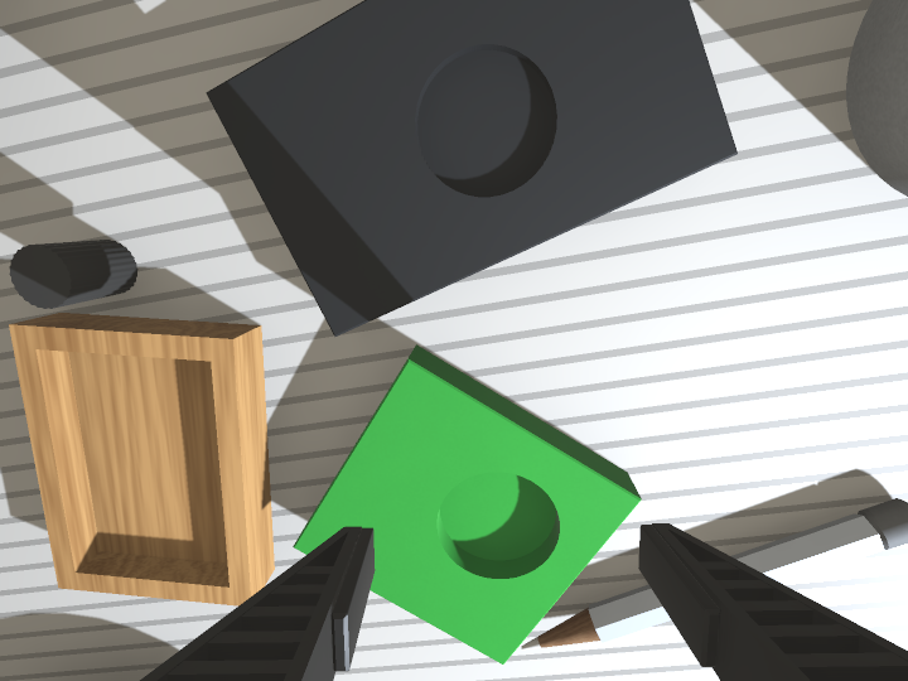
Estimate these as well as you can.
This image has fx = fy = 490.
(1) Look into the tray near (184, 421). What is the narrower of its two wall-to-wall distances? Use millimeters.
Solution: 48 mm.
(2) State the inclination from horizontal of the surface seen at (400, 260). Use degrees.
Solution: 0°.
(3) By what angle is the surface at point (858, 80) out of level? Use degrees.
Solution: 85°.
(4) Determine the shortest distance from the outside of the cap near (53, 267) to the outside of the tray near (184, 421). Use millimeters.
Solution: 6 mm.
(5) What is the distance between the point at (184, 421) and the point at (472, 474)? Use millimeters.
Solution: 85 mm.
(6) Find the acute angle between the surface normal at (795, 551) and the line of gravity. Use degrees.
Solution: 60°.
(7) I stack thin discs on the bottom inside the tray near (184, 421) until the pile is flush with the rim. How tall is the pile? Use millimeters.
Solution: 10 mm.
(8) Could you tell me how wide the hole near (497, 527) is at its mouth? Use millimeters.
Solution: 34 mm.
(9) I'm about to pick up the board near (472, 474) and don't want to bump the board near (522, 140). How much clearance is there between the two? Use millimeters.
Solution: 13 mm.
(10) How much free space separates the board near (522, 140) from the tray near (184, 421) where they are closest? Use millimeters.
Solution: 25 mm.
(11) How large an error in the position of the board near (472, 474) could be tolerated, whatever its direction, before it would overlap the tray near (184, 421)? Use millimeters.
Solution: 12 mm.
